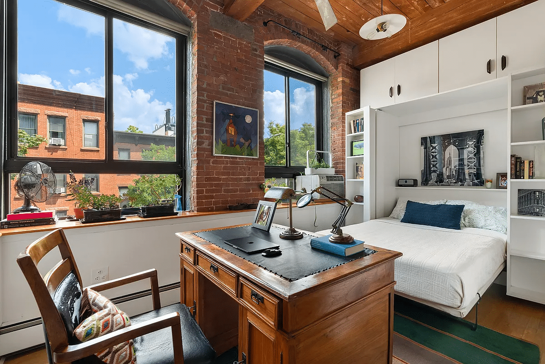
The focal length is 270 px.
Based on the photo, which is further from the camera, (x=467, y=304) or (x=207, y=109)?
(x=207, y=109)

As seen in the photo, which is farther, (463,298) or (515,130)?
(515,130)

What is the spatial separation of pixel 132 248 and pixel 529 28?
4.40 metres

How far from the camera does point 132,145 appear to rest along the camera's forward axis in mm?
2750

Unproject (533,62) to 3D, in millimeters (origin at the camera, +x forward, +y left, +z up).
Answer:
(2742, -2647, 1213)

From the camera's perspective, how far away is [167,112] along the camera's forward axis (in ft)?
9.78

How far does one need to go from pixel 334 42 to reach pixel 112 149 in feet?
11.7

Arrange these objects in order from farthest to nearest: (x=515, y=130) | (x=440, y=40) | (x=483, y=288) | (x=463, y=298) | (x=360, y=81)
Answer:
(x=360, y=81) > (x=440, y=40) > (x=515, y=130) > (x=483, y=288) > (x=463, y=298)

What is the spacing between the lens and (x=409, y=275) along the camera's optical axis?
2.01m

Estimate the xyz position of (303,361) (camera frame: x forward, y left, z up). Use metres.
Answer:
(1.04, -0.12, -0.69)

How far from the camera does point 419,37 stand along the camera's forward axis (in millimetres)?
3609

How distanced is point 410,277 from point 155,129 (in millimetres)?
2742

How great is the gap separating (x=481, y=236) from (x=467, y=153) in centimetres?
125

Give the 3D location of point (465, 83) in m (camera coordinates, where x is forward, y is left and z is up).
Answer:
(3.21, -2.29, 1.16)

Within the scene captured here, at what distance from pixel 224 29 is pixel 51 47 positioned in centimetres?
165

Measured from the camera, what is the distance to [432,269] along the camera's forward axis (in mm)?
1902

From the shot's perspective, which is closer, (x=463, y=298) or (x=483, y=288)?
(x=463, y=298)

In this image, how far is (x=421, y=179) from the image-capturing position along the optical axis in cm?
386

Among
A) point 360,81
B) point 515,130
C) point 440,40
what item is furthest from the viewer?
point 360,81

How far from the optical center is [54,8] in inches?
94.3

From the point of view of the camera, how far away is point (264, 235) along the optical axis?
1804mm

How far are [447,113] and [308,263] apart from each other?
3.42 metres

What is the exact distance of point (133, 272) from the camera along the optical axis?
2.32 metres
